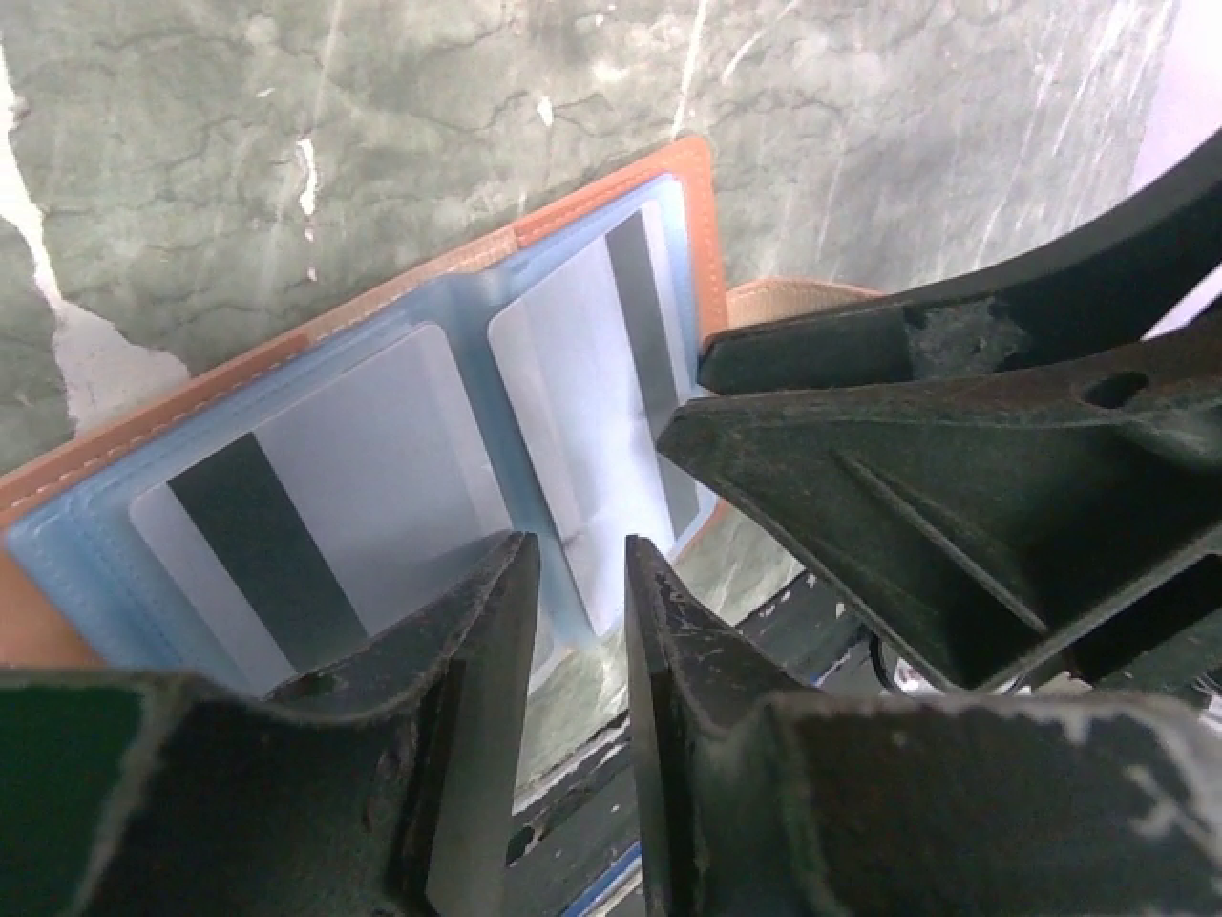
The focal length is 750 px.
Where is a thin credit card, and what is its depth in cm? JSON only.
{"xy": [340, 514], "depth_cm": 12.0}
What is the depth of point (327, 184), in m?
0.113
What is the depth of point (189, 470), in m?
0.103
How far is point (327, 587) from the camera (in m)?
0.121
